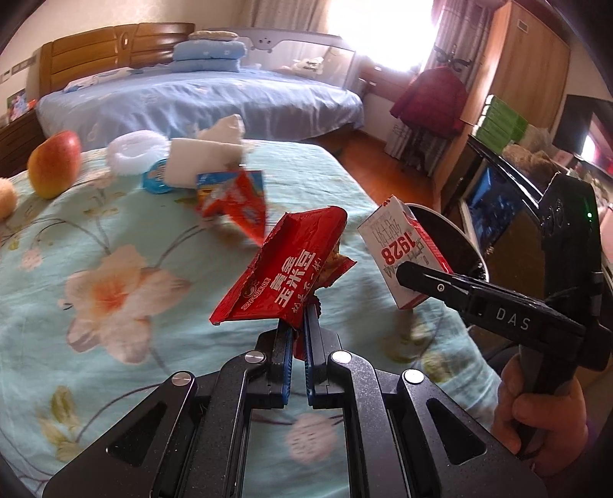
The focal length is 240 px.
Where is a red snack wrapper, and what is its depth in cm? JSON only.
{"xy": [284, 278], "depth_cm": 10.6}
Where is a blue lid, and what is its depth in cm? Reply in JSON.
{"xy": [155, 180], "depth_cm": 22.1}
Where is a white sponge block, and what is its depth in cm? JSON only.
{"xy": [203, 161], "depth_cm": 20.5}
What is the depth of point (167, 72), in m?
1.083
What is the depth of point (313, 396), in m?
0.065
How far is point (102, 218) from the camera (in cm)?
18.2
